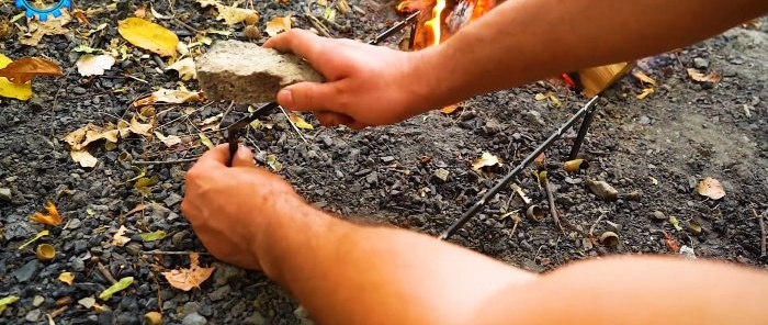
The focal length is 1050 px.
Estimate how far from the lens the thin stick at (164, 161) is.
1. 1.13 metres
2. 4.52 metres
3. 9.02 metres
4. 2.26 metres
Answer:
1
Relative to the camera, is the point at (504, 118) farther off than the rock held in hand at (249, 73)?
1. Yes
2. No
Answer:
1
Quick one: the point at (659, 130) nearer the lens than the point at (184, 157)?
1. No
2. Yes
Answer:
1
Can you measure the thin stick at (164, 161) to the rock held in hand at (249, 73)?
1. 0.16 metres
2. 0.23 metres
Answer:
1
